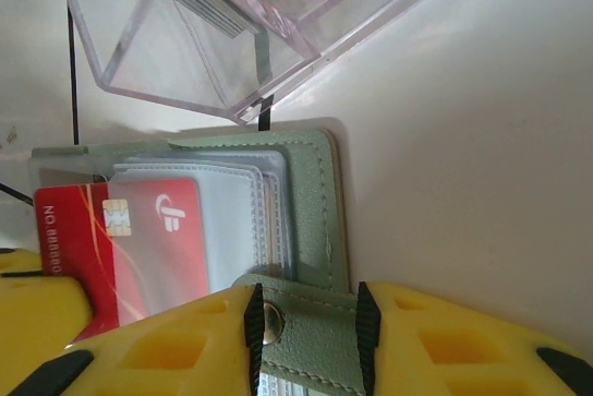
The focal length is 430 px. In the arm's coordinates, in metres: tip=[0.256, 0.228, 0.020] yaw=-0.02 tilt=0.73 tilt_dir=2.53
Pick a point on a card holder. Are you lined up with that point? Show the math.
Card holder: at (307, 187)
Going straight down, the gripper lands at: (324, 298)
Gap right in the image ≈ -0.005 m
Gap up in the image ≈ 0.025 m
Image right, in the arm's axes = (cos(yaw), sin(yaw)) = (cos(-0.02), sin(-0.02)) = (1.000, -0.020)
Image up, in the arm's axes = (-sin(yaw), cos(yaw)) = (0.020, 1.000)
Move = gap right * image right + gap up * image up = -0.005 * (1.000, -0.020) + 0.025 * (0.020, 1.000) = (-0.005, 0.025) m
Target = tip + move = (0.256, 0.228) + (-0.005, 0.025) = (0.251, 0.253) m
Distance to move = sqrt((-0.005)^2 + 0.025^2) = 0.025 m
Lined up (within 0.02 m)? 0.025 >= 0.02, so no
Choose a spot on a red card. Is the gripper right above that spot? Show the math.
Red card: at (140, 230)
Going straight down, the gripper lands at: (324, 298)
Gap right in the image ≈ -0.059 m
Gap up in the image ≈ 0.009 m
Image right, in the arm's axes = (cos(yaw), sin(yaw)) = (cos(-0.02), sin(-0.02)) = (1.000, -0.020)
Image up, in the arm's axes = (-sin(yaw), cos(yaw)) = (0.020, 1.000)
Move = gap right * image right + gap up * image up = -0.059 * (1.000, -0.020) + 0.009 * (0.020, 1.000) = (-0.059, 0.010) m
Target = tip + move = (0.256, 0.228) + (-0.059, 0.010) = (0.197, 0.238) m
Distance to move = sqrt((-0.059)^2 + 0.010^2) = 0.060 m
Lined up (within 0.02 m)? 0.060 >= 0.02, so no
